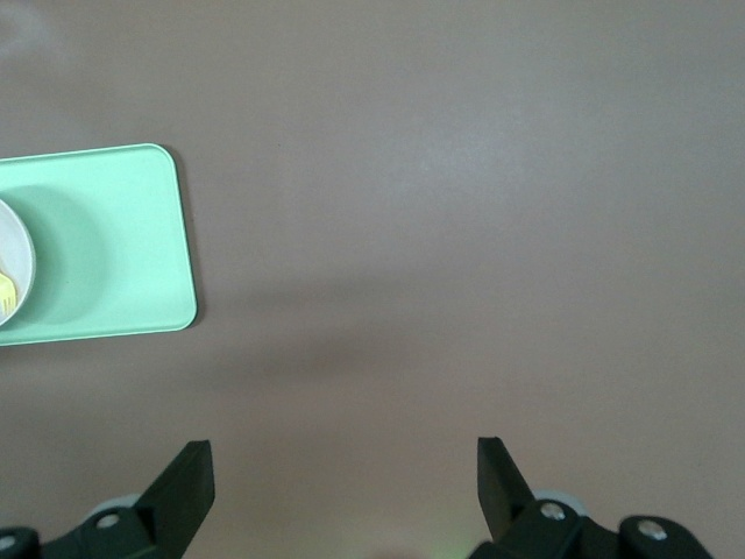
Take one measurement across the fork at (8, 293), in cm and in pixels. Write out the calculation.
Real size ≈ 5.5 cm
Edges: (8, 277), (8, 315)
Apparent size = 315 − 277 = 38 px
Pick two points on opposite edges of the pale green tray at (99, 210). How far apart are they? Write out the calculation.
Real size ≈ 26.5 cm
Edges: (83, 152), (99, 335)
Apparent size = √((99 − 83)² + (335 − 152)²) = 184 px
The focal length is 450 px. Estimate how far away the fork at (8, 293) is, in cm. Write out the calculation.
Distance = focal length × real size ÷ apparent size = 450 × 5.5 ÷ 38 = 65.1 cm
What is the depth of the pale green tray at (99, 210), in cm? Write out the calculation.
Distance = focal length × real size ÷ apparent size = 450 × 26.5 ÷ 184 = 64.8 cm
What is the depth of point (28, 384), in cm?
68.9
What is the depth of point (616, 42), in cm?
58.3
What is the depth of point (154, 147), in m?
0.621
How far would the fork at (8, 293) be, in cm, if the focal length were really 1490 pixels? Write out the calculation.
Distance = focal length × real size ÷ apparent size = 1490 × 5.5 ÷ 38 = 215.7 cm
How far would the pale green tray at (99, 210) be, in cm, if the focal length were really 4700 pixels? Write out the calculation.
Distance = focal length × real size ÷ apparent size = 4700 × 26.5 ÷ 184 = 676.9 cm
